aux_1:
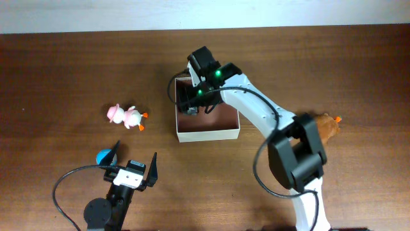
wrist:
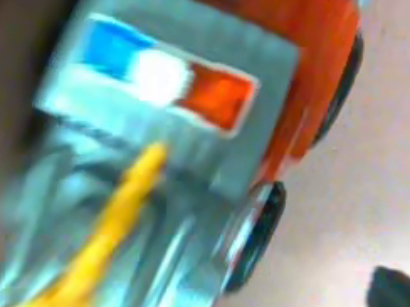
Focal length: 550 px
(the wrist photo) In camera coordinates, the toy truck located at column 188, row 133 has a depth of 99 mm.
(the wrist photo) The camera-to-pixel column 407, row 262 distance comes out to 165 mm.
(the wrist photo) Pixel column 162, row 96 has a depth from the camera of 98 mm.
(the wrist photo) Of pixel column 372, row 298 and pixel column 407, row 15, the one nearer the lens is pixel column 372, row 298.
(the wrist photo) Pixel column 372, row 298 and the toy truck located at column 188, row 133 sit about 40 mm from each other.
